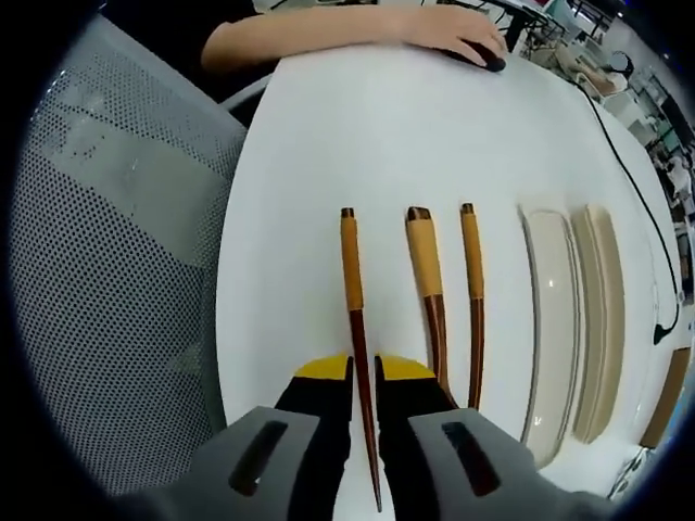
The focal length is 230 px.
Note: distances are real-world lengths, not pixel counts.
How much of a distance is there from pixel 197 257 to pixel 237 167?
79 mm

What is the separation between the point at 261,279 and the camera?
0.134 meters

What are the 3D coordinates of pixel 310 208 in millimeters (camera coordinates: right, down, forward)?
(-32, -29, 145)

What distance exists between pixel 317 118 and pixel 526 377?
0.849ft

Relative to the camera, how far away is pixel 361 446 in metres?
0.106

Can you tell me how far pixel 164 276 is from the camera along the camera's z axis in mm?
122

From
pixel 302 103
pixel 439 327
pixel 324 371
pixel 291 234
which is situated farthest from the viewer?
pixel 302 103

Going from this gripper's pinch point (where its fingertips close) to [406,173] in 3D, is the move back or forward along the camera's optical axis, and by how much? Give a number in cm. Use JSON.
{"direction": "forward", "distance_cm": 2.4}

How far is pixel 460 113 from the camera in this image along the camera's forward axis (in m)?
0.170

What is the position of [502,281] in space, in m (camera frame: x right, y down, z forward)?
(0.095, 0.019, 0.131)

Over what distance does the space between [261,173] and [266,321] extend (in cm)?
10.6

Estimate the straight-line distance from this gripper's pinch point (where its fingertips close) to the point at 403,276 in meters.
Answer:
0.045

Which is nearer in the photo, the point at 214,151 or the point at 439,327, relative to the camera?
the point at 439,327

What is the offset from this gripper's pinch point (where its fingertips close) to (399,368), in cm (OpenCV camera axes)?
(0.7, -0.3, -3.4)

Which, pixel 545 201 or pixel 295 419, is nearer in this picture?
pixel 295 419

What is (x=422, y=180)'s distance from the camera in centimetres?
15.0

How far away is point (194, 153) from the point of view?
13.6 cm

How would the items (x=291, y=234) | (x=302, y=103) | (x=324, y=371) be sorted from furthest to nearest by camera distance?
(x=302, y=103) > (x=291, y=234) > (x=324, y=371)

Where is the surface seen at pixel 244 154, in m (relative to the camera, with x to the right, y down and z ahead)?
(-0.093, -0.081, 0.159)

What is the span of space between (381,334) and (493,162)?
159 millimetres

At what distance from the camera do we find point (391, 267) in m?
0.135

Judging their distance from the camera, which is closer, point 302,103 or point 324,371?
point 324,371

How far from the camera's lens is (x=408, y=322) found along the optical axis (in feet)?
0.415

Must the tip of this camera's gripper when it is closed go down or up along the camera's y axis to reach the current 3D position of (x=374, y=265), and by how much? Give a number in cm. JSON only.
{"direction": "up", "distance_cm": 4.8}

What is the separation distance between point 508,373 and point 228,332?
18.8cm

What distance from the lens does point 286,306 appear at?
0.425 feet

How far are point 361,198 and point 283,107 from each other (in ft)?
0.406
